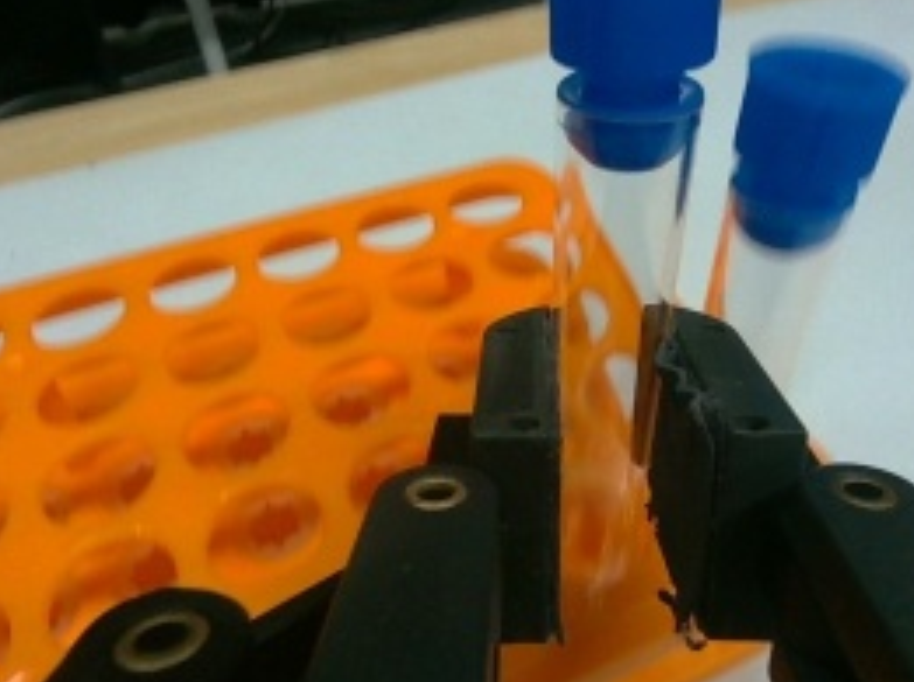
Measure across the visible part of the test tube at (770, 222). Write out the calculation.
Real size ≈ 3.2 cm
Endpoints: (733, 322), (839, 44)
Apparent size = √((839 − 733)² + (322 − 44)²) = 298 px
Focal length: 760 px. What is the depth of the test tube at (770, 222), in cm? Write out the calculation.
Depth = focal length × real size / apparent size = 760 × 3.2 / 298 = 8.2 cm
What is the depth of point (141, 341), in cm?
14.8
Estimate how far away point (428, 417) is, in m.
0.135
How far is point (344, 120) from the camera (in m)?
0.305
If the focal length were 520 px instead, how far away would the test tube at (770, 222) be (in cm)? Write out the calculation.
Depth = focal length × real size / apparent size = 520 × 3.2 / 298 = 5.6 cm
